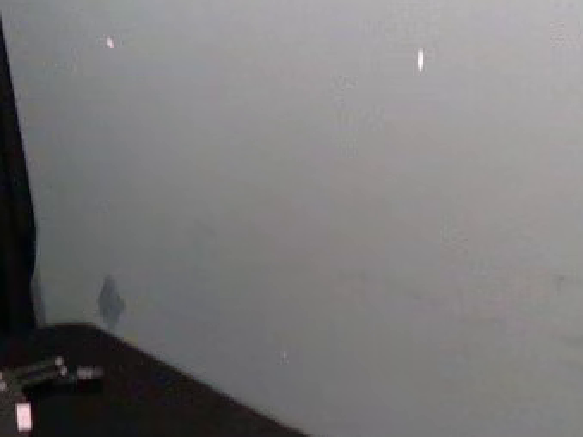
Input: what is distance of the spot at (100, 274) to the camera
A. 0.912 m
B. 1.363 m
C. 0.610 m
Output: A.
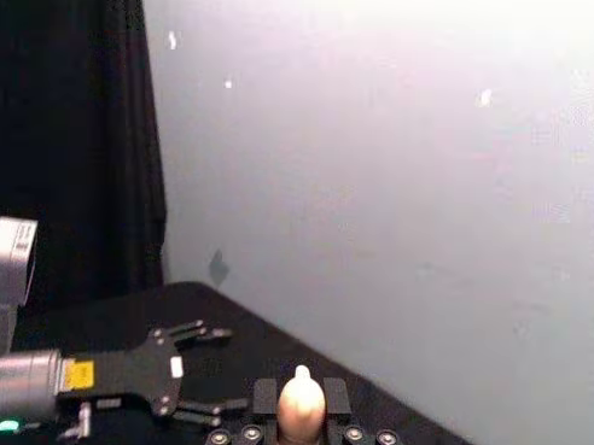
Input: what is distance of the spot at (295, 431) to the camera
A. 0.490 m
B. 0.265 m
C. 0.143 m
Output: C.
